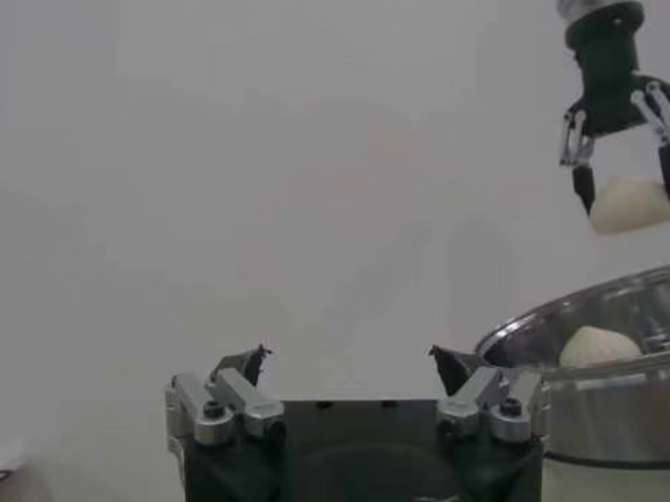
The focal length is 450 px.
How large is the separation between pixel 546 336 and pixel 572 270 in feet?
0.922

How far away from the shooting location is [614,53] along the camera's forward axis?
43.9 cm

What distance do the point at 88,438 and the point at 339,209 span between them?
0.533 metres

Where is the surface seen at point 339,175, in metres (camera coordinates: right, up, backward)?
(0.006, 0.118, -0.707)

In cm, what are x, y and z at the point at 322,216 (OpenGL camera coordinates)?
(-1.9, 5.4, -70.7)

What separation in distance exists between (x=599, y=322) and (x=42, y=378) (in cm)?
79.0

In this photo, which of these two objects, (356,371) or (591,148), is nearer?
(591,148)

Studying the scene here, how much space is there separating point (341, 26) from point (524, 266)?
47.9cm

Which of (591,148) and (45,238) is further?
(45,238)

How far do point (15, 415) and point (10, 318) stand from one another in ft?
0.501

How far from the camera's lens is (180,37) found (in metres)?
0.684

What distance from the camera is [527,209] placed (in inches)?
29.41

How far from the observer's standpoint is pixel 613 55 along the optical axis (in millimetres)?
440

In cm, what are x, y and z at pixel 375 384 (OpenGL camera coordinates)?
(6.5, -21.2, -71.6)

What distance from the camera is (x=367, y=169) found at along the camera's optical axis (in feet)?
2.333

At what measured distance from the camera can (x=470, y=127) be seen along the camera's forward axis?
0.727m

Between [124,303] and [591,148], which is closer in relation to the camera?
[591,148]

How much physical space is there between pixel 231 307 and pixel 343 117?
343 millimetres

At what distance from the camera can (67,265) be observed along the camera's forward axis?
68.2cm

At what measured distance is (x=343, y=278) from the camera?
711 mm

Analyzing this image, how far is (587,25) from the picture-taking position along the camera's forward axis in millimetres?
441
